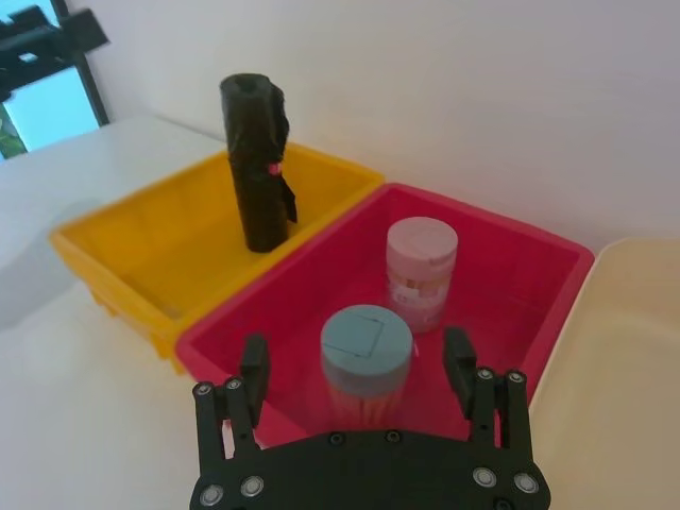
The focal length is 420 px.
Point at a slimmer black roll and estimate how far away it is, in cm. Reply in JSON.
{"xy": [256, 122], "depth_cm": 32.6}
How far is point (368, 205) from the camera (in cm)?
35.4
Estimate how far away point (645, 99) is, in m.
0.301
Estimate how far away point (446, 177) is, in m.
0.433
